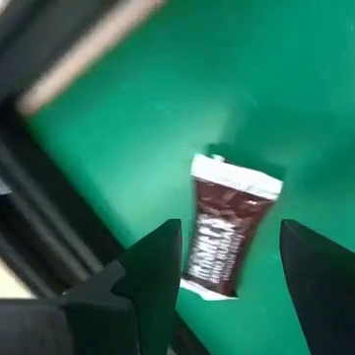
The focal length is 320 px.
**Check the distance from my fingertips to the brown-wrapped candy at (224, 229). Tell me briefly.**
The separation between the fingertips and the brown-wrapped candy at (224, 229) measures 0.8 in.

